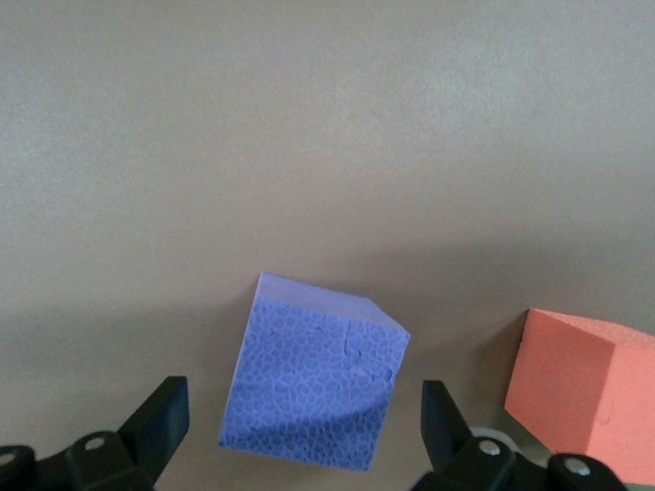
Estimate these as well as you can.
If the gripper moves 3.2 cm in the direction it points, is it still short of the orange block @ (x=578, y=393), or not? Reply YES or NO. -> NO
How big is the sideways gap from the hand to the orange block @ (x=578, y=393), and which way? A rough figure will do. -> 12 cm to the right
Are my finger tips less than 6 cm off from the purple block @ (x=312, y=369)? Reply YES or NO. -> YES
